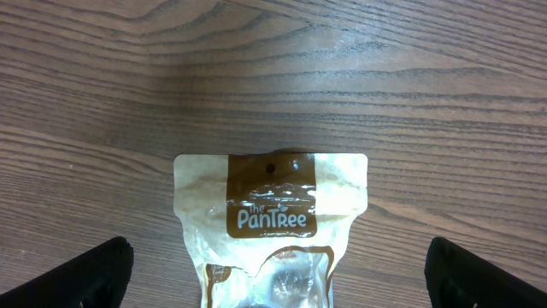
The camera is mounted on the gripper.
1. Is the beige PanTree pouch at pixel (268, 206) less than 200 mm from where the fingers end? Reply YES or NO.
YES
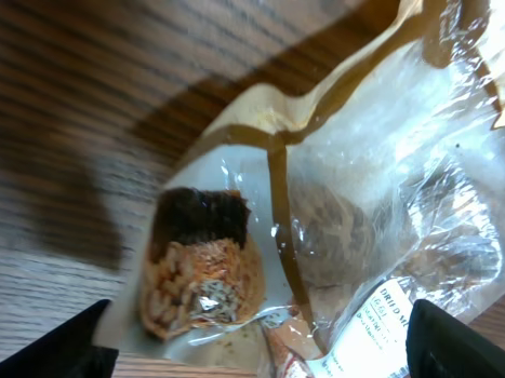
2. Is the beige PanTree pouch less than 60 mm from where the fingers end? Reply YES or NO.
YES
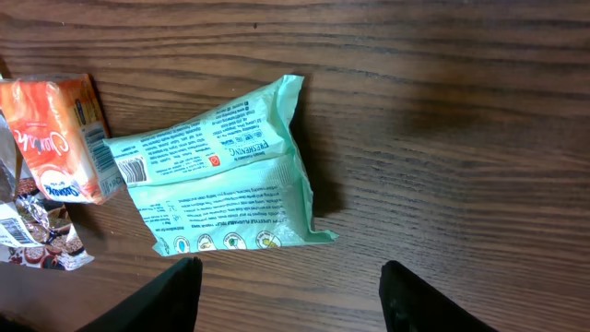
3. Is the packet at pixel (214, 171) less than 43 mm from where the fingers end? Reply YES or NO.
NO
